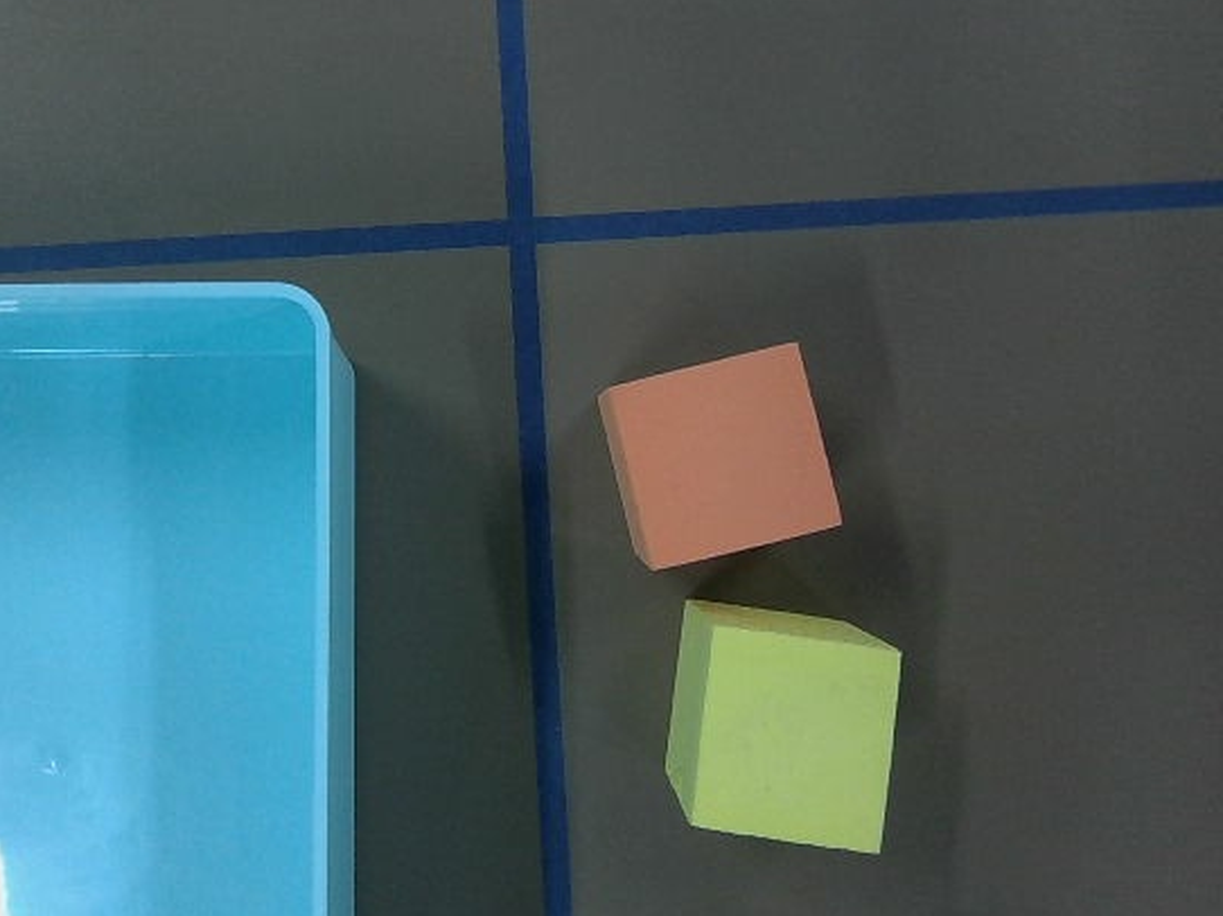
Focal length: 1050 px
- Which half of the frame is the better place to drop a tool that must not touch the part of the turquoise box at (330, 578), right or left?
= right
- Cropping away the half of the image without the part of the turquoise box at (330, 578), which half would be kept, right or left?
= left
